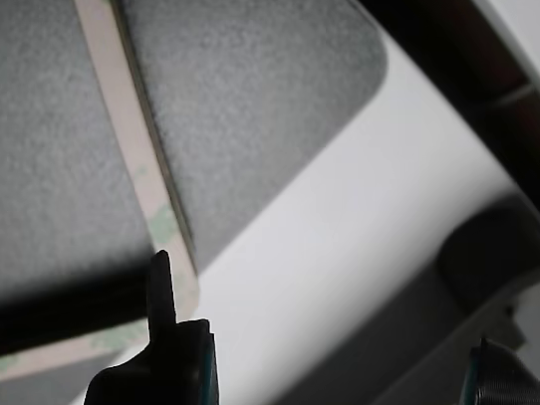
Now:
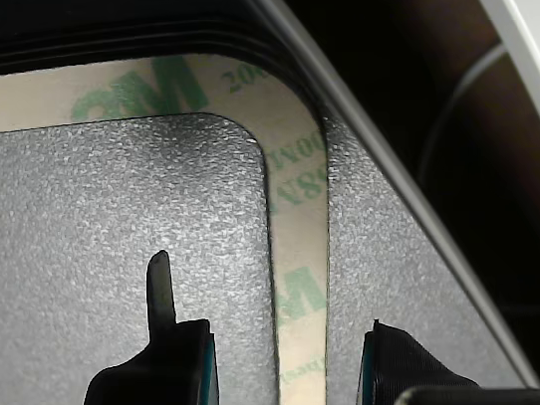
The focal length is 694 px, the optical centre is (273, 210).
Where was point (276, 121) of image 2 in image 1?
out of view
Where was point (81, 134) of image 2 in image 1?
out of view
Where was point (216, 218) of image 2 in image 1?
out of view
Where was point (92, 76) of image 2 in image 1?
out of view
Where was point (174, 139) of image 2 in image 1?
out of view
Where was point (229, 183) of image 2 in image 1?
out of view
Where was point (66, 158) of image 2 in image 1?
out of view
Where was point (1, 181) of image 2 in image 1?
out of view
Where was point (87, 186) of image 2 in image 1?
out of view
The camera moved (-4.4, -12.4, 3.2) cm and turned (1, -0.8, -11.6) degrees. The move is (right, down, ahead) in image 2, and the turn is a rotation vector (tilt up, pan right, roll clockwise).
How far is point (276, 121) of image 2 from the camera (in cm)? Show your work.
Same point in image 1: out of view, so can't triangulate
Depth ~ 11.7 cm
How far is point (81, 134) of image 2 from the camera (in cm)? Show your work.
Same point in image 1: out of view, so can't triangulate
Depth ~ 14.2 cm
